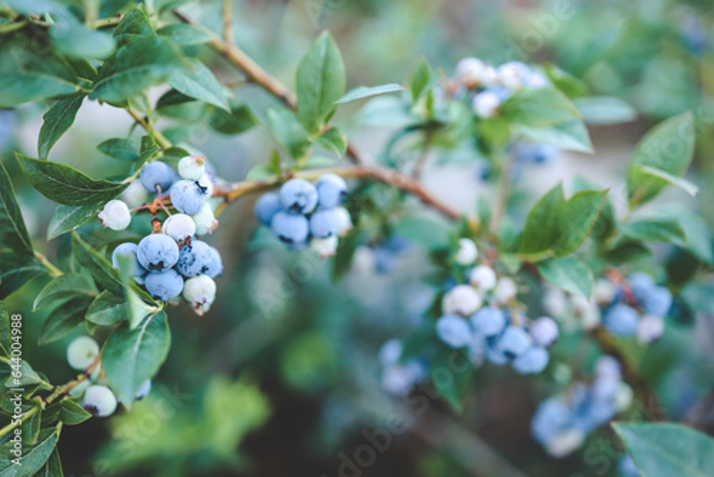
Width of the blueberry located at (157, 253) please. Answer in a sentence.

I'd estimate 1.4 cm.

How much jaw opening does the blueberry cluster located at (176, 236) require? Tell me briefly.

3.9 cm wide.

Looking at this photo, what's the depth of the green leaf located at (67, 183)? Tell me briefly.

Roughly 23.6 cm from the viewpoint.

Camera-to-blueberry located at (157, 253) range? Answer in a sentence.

I'd estimate 22.6 cm.

